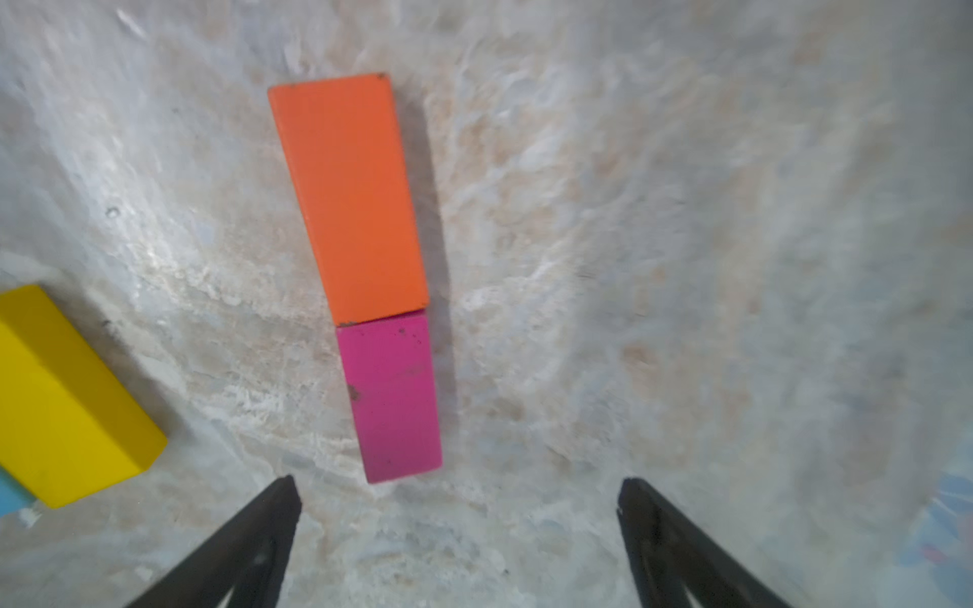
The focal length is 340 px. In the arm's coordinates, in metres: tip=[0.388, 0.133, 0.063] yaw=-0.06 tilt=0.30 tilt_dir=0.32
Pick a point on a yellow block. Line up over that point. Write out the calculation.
Yellow block: at (79, 438)
Going straight down, the gripper lands at: (442, 416)
Gap right in the picture ≈ -0.108 m
Gap up in the picture ≈ 0.012 m (as if seen from straight overhead; perspective puts the point's pixel below the landing spot)
Picture right, in the arm's axes = (cos(yaw), sin(yaw)) = (cos(-0.06), sin(-0.06)) = (0.998, -0.060)
Picture up, in the arm's axes = (-sin(yaw), cos(yaw)) = (0.060, 0.998)
Move = gap right × picture right + gap up × picture up = -0.108 × (0.998, -0.060) + 0.012 × (0.060, 0.998) = (-0.107, 0.018) m
Target = tip + move = (0.388, 0.133) + (-0.107, 0.018) = (0.281, 0.151) m
Length of the move = √((-0.107)² + 0.018²) = 0.109 m
Lined up to begin with (within 0.02 m)? 0.109 ≥ 0.02, so no
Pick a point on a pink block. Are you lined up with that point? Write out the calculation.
Pink block: at (386, 355)
Going straight down, the gripper lands at: (442, 416)
Gap right in the picture ≈ -0.018 m
Gap up in the picture ≈ 0.026 m
Picture right, in the arm's axes = (cos(yaw), sin(yaw)) = (cos(-0.06), sin(-0.06)) = (0.998, -0.060)
Picture up, in the arm's axes = (-sin(yaw), cos(yaw)) = (0.060, 0.998)
Move = gap right × picture right + gap up × picture up = -0.018 × (0.998, -0.060) + 0.026 × (0.060, 0.998) = (-0.016, 0.027) m
Target = tip + move = (0.388, 0.133) + (-0.016, 0.027) = (0.372, 0.160) m
Length of the move = √((-0.016)² + 0.027²) = 0.031 m
Lined up (within 0.02 m)? 0.031 ≥ 0.02, so no
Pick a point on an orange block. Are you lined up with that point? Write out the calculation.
Orange block: at (336, 117)
Going straight down, the gripper lands at: (442, 416)
Gap right in the picture ≈ -0.026 m
Gap up in the picture ≈ 0.093 m
Picture right, in the arm's axes = (cos(yaw), sin(yaw)) = (cos(-0.06), sin(-0.06)) = (0.998, -0.060)
Picture up, in the arm's axes = (-sin(yaw), cos(yaw)) = (0.060, 0.998)
Move = gap right × picture right + gap up × picture up = -0.026 × (0.998, -0.060) + 0.093 × (0.060, 0.998) = (-0.020, 0.094) m
Target = tip + move = (0.388, 0.133) + (-0.020, 0.094) = (0.368, 0.227) m
Length of the move = √((-0.020)² + 0.094²) = 0.096 m
Lined up (within 0.02 m)? 0.096 ≥ 0.02, so no
